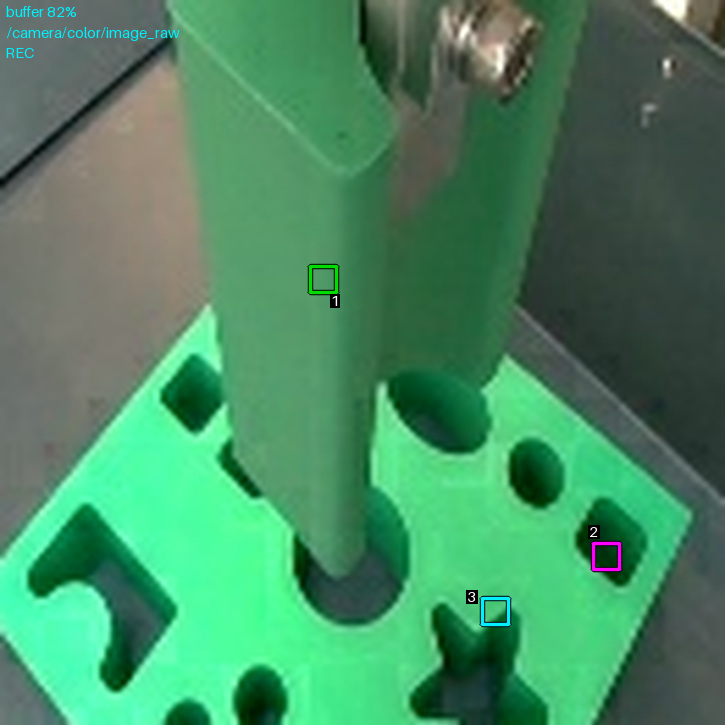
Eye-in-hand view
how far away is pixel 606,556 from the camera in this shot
42.7 cm
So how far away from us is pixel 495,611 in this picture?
37.9 cm
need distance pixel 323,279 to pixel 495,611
28.0 cm
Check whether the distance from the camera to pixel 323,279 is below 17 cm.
yes
